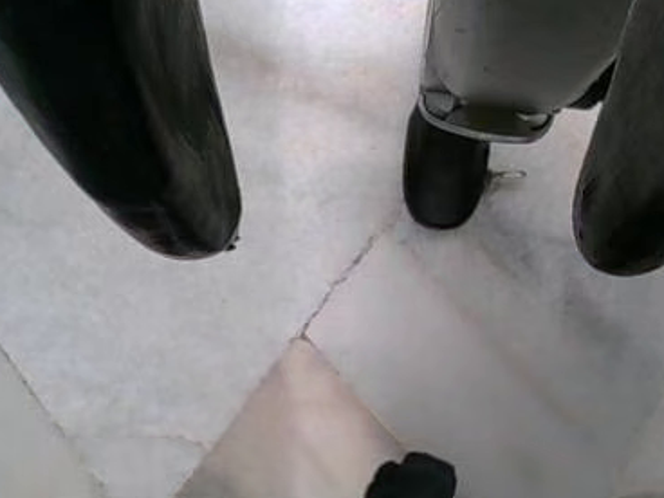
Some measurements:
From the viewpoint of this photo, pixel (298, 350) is 611 mm away.
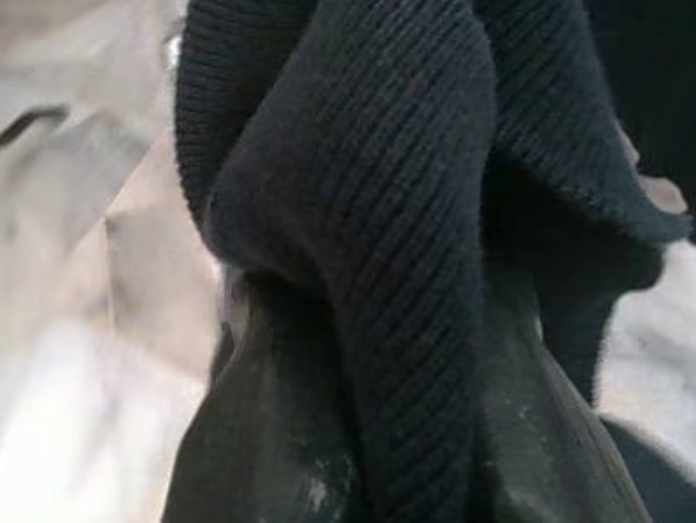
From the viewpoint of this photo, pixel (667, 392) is 862 mm away.
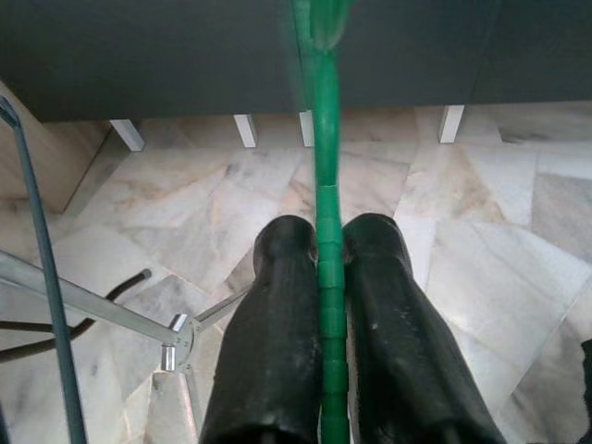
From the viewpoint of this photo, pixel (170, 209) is 1043 mm away.
